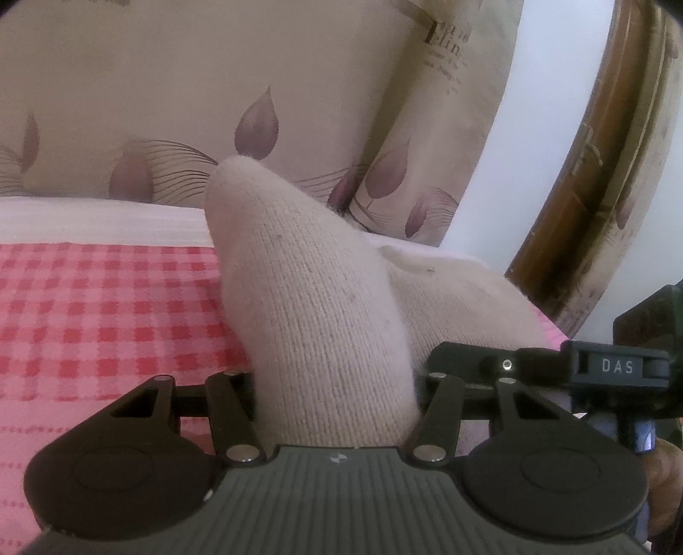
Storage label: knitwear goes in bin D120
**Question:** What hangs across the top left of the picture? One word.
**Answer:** Curtain

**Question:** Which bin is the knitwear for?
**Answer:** Bin D120

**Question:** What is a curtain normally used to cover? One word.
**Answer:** Window

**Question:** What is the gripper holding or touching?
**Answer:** It appears to be holding a beige knitted fabric item.

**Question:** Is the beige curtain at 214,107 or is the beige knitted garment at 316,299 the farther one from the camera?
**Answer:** the beige curtain

